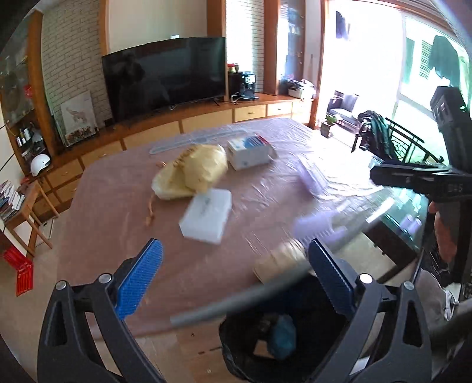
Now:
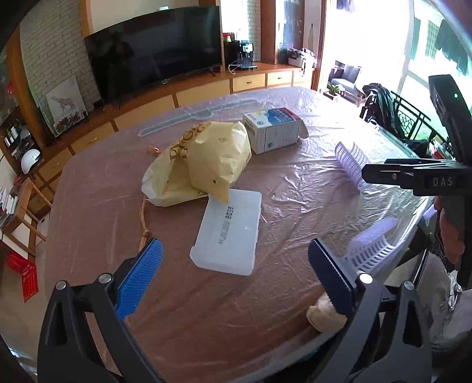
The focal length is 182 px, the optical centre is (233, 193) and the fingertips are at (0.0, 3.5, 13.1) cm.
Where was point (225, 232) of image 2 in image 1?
[203, 212]
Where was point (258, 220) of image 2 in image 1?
[227, 208]
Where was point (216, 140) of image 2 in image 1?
[203, 156]
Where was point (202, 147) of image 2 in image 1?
[194, 160]
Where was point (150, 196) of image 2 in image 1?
[157, 192]
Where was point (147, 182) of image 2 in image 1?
[155, 183]
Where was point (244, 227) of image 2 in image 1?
[216, 211]
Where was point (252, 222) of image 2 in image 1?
[222, 208]
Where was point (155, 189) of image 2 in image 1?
[161, 187]
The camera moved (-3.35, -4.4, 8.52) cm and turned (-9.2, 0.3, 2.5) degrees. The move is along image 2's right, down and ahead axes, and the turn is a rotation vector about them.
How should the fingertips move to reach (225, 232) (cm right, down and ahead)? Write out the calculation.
Match in image 1: (203, 212)
Lens distortion: small
Corrected for the turn = (203, 212) rotated by (9.2, -0.3, -2.5) degrees = (202, 184)
Parallax in y = 184 - 232 = -48 px
Pixels from centre = 184 - 193 = -9 px
Depth = (focal length * move down - pixels from centre * move ahead) / parallax = (182 * (-4.4) - (-9) * 8.52) / (-48) = (-800.8 - (-76.68)) / (-48) = -724.12 / (-48) = 15.1 cm
Right of the camera = (x - centre x) * depth / focal length = (225 - 233) * 15.1 / 182 = -0.7 cm
Down from the camera = (y - centre y) * depth / focal length = (232 - 193) * 15.1 / 182 = 3.2 cm
Offset = (right, down, depth) - fingertips = (-0.7, 3.2, 15.1) - (0.0, 3.5, 13.1) = (-0.7, -0.3, 2.0) cm
Between the fingers? no
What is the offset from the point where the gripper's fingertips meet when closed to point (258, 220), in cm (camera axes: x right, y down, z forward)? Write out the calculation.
Match in image 1: (227, 208)
Lens distortion: small
Corrected for the turn = (227, 208) rotated by (9.2, -0.3, -2.5) degrees = (226, 179)
Parallax in y = 179 - 220 = -41 px
Pixels from centre = 179 - 193 = -14 px
Depth = (focal length * move down - pixels from centre * move ahead) / parallax = (182 * (-4.4) - (-14) * 8.52) / (-41) = (-800.8 - (-119.28)) / (-41) = -681.52 / (-41) = 16.6 cm
Right of the camera = (x - centre x) * depth / focal length = (258 - 233) * 16.6 / 182 = 2.3 cm
Down from the camera = (y - centre y) * depth / focal length = (220 - 193) * 16.6 / 182 = 2.5 cm
Offset = (right, down, depth) - fingertips = (2.3, 2.5, 16.6) - (0.0, 3.5, 13.1) = (2.3, -1.0, 3.5) cm
Between the fingers? no
